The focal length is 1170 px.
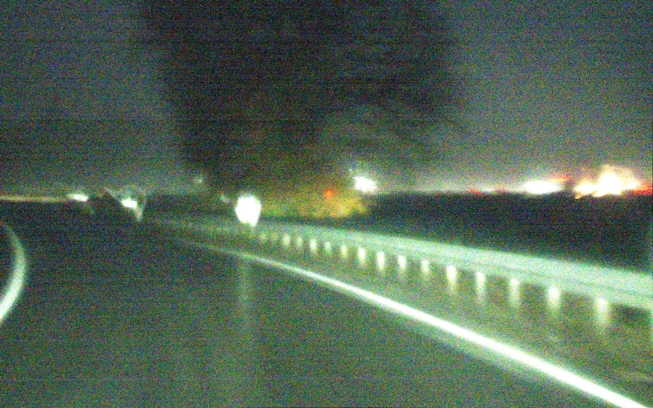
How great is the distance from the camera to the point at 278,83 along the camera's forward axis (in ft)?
115

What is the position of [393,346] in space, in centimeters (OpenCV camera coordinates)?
(66, 139, 1115)

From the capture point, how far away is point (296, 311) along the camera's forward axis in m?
14.4

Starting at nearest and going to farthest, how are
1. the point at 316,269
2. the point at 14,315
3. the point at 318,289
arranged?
the point at 14,315, the point at 318,289, the point at 316,269

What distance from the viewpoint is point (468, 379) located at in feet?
30.4

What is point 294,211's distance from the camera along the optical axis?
3537cm

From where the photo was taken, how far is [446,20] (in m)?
37.2

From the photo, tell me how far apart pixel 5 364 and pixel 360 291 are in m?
8.12

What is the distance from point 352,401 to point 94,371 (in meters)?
2.49

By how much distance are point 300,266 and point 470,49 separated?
558 inches

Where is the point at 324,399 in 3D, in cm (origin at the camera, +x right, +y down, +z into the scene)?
(0, 142, 835)

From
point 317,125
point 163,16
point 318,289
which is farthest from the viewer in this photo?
point 317,125

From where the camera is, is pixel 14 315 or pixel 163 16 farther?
pixel 163 16

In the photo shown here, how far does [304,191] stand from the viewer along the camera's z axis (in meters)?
33.6

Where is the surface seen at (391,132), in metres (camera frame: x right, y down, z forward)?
(1.96, -1.94, 33.91)

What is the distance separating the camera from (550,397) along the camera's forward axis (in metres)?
8.32

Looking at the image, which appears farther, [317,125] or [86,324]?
[317,125]

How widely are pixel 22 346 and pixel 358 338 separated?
3330mm

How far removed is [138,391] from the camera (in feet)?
28.6

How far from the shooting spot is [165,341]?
11.5m

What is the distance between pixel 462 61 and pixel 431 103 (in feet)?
8.06

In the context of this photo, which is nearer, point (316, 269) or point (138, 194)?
point (316, 269)

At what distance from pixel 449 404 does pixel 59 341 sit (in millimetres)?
4990
